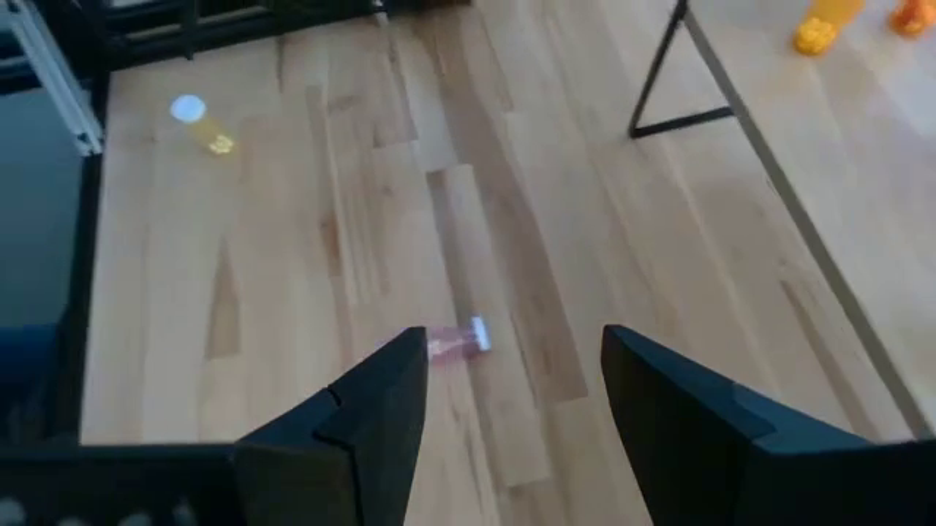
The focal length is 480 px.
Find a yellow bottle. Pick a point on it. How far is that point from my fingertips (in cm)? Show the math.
Where the fingertips would meet: pixel (522, 344), depth ≈ 10.9 cm
Yellow bottle: pixel (190, 111), depth ≈ 41.4 cm
Forward = object depth - fingertip depth = 41.4 - 10.9 = 30.5 cm
Right of the fingertips ≈ -26.3 cm
Down from the fingertips ≈ -15.3 cm
Total distance = sqrt(forward^2 + right^2 + down^2) = sqrt(30.5^2 + (-26.3)^2 + (-15.3)^2) = 43.1 cm
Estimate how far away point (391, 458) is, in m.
0.076
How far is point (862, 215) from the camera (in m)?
0.249
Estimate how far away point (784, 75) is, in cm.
28.5
